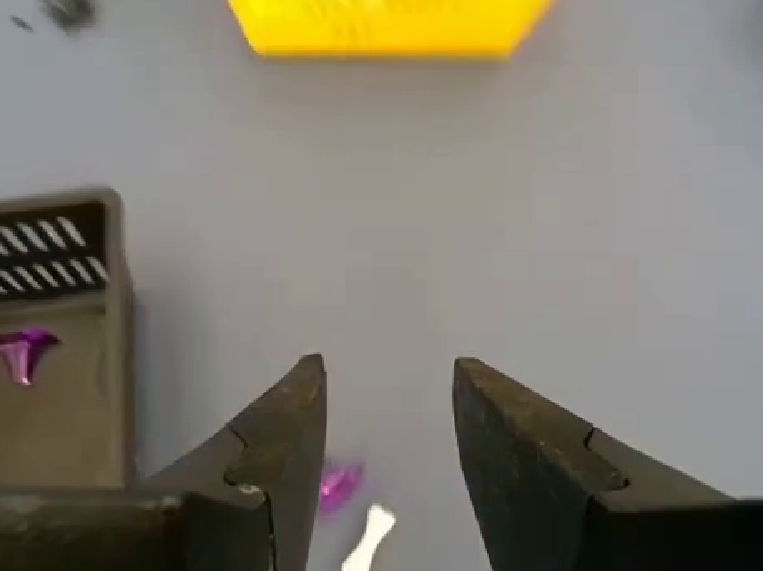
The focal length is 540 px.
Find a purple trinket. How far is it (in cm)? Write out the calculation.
Location: (339, 483)
Edge pixels: (341, 465), (341, 507)
Size in the image = 507 − 465 = 42 px
True size ≈ 1.4 cm
Distance from the camera = focal length × true size / size in the image = 540 × 1.4 / 42 = 18.0 cm
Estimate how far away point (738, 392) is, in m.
0.206
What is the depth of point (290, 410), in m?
0.080
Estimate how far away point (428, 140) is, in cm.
24.6
